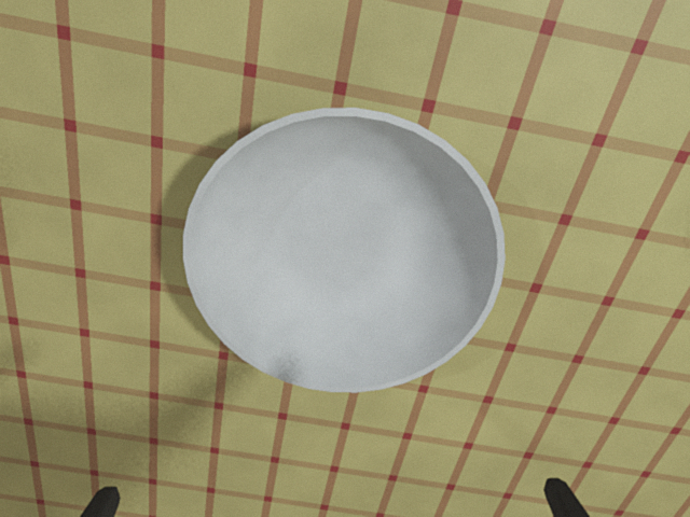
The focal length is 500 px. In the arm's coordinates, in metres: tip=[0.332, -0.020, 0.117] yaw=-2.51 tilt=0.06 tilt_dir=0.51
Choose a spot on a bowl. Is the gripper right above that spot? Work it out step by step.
Bowl: pixel (344, 250)
Where the gripper would land: (348, 239)
Offset right in the picture ≈ -0.002 m
Offset up in the picture ≈ -0.006 m
Picture right, in the arm's axes = (cos(yaw), sin(yaw)) = (cos(-2.51), sin(-2.51)) = (-0.807, -0.590)
Picture up, in the arm's axes = (-sin(yaw), cos(yaw)) = (0.590, -0.807)
Move = offset right * picture right + offset up * picture up = -0.002 * (-0.807, -0.590) + (-0.006) * (0.590, -0.807) = (-0.002, 0.006) m
Target = tip + move = (0.332, -0.020) + (-0.002, 0.006) = (0.330, -0.014) m
Length of the move = sqrt((-0.002)^2 + 0.006^2) = 0.006 m
Lined up (within 0.02 m)? 0.006 < 0.02, so yes
